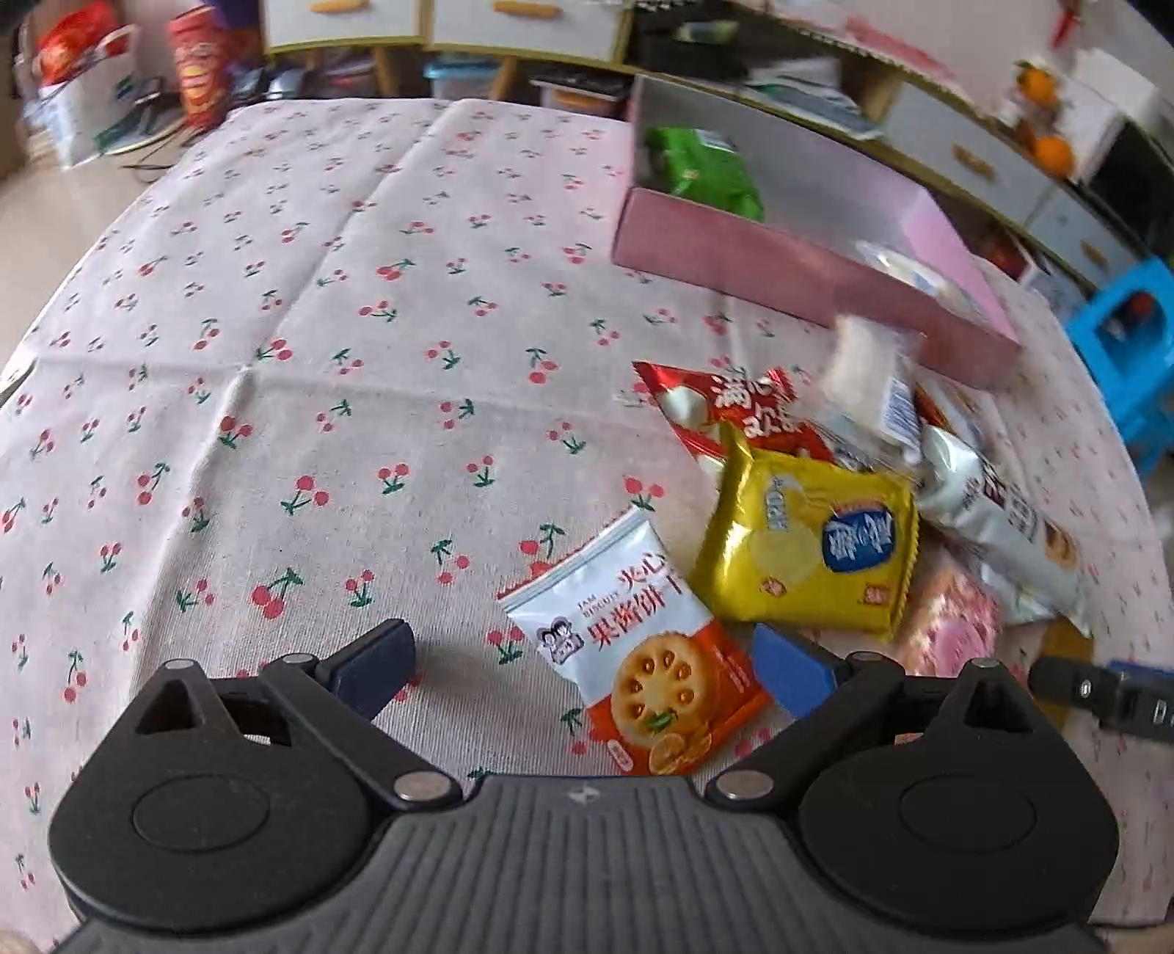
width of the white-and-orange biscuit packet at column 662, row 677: 4.1 cm.
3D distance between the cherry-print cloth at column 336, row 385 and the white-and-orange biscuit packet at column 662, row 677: 15.3 cm.
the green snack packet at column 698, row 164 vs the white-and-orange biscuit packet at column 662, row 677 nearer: The white-and-orange biscuit packet.
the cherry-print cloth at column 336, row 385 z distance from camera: 18.8 cm.
